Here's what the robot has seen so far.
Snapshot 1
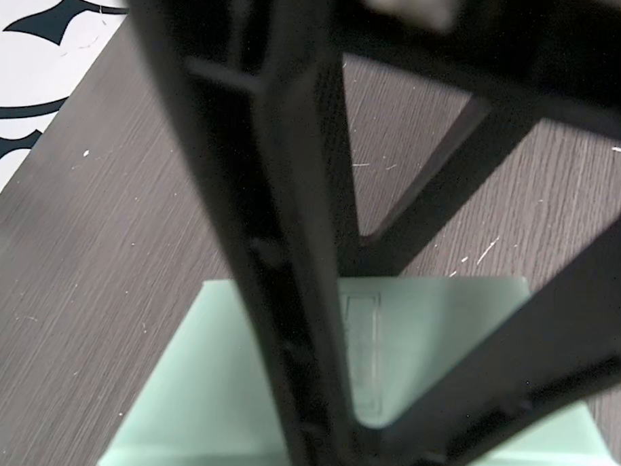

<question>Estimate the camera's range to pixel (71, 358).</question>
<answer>376 mm</answer>
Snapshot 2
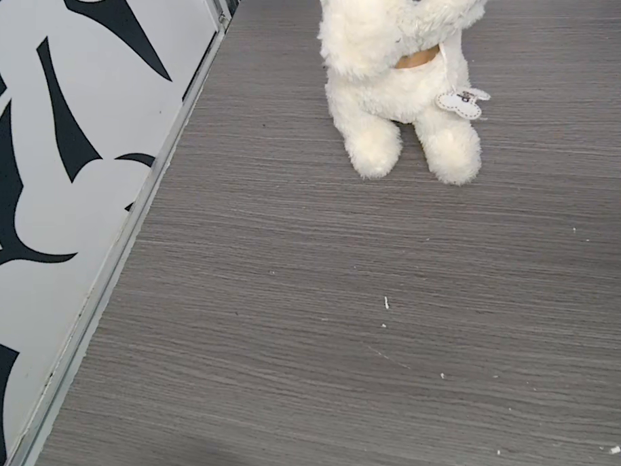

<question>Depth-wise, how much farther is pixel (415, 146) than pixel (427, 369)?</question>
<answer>110 mm</answer>
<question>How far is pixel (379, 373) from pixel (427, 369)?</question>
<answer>36 mm</answer>
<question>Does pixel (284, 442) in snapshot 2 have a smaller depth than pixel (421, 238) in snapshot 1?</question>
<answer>nope</answer>
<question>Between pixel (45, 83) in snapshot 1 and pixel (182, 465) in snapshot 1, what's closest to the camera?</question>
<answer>pixel (182, 465) in snapshot 1</answer>
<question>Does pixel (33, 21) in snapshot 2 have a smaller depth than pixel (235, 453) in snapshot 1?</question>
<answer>nope</answer>
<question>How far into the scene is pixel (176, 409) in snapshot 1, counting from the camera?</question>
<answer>77 mm</answer>
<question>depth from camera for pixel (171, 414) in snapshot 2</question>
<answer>350 mm</answer>
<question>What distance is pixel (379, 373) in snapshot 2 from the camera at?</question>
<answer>329 mm</answer>
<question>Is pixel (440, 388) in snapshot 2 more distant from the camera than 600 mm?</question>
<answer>nope</answer>
